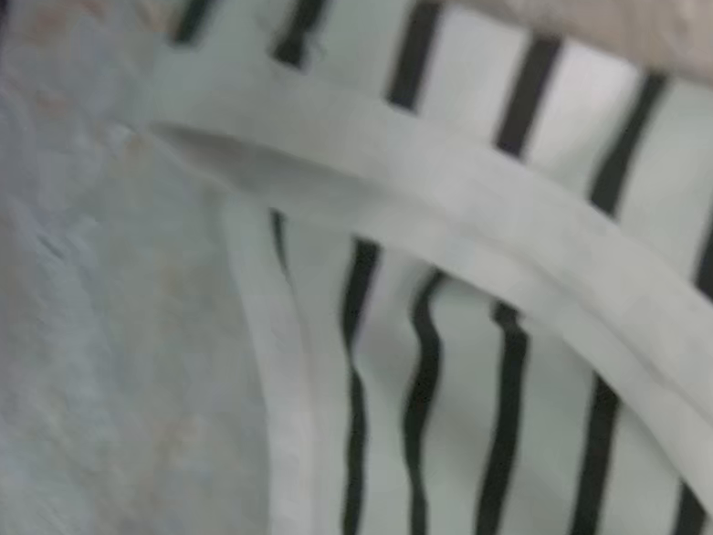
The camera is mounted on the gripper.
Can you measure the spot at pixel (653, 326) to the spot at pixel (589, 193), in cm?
2.2
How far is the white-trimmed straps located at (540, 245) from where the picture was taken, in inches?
3.8
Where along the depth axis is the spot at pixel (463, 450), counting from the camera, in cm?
12.0
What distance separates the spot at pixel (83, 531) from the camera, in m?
0.221
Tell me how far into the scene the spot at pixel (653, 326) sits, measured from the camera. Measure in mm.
88
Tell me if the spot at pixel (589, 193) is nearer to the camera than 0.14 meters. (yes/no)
yes
